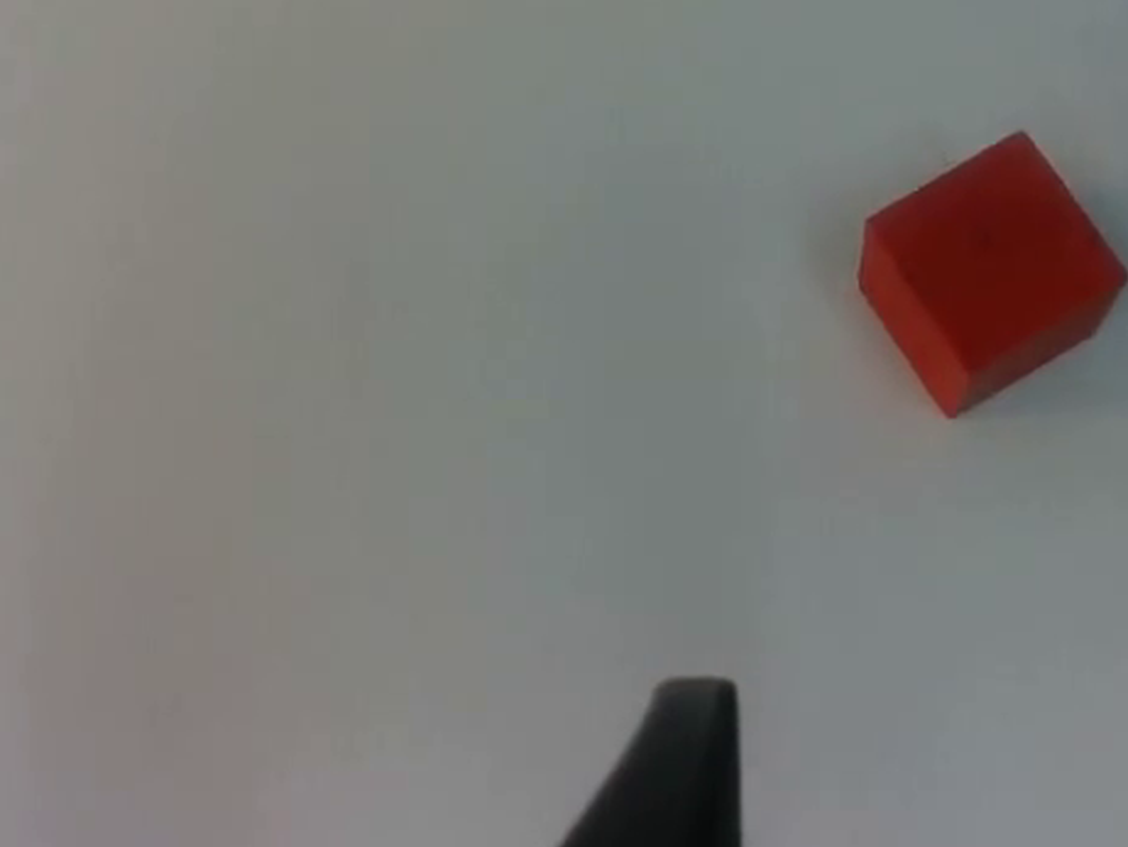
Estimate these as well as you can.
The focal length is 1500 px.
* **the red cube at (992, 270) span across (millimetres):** 64
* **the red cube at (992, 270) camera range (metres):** 0.38
